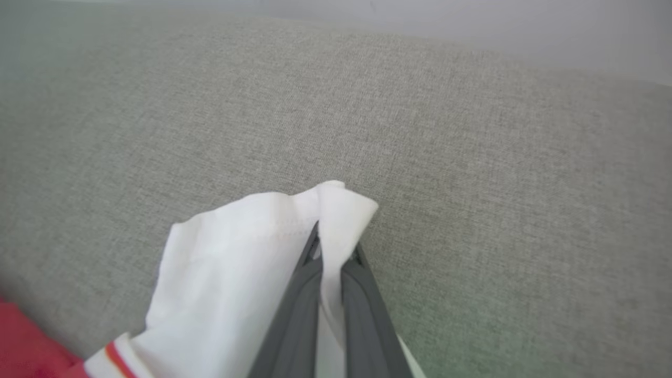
[request] Does the pale wall seen at <472, 21> sit beyond the 20cm mark from the camera? Reply YES or NO.
[reply] YES
[request] Which lies at the greater depth: point <111, 160> or point <483, 313>?
[reply] point <111, 160>
[request] Between point <203, 86> and point <444, 168>, what's closest to the camera?
[reply] point <444, 168>
[request] For point <416, 307> and point <170, 38>, whose distance to the camera is larger?
[reply] point <170, 38>
[request] If you measured straight from the pale wall seen at <472, 21> to point <203, 86> with a ruler, what would you get in centimeters?
[reply] 31.7
[request] Judge whether point <262, 103> lies more than 40cm away from the camera. Reply YES or NO.
[reply] NO
